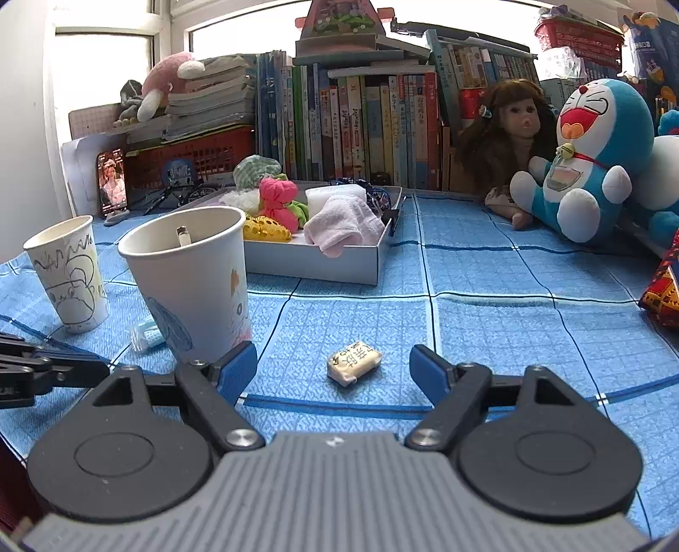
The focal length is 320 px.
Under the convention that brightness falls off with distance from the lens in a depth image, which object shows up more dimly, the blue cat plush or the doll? the doll
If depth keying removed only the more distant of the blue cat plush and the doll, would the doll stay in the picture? no
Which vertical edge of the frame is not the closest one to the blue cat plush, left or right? left
